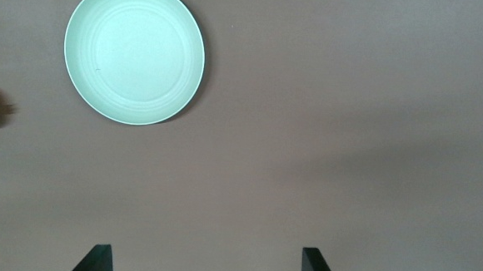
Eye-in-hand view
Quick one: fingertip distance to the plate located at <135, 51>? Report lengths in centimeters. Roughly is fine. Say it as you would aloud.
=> forty-four centimetres
